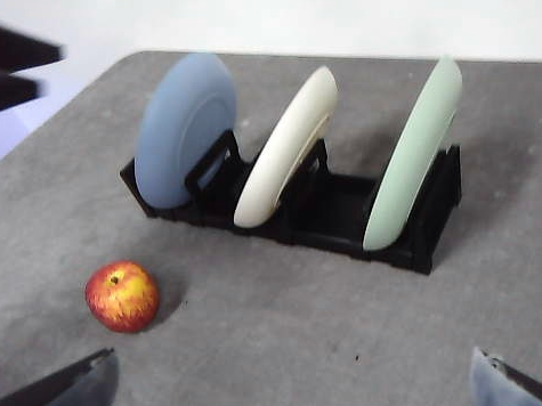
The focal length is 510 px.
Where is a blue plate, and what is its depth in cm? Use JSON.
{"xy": [192, 105], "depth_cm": 56.0}
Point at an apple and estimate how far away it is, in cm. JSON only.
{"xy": [121, 292], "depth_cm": 53.4}
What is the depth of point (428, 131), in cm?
41.6
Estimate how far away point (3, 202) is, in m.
0.814
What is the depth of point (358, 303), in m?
0.527
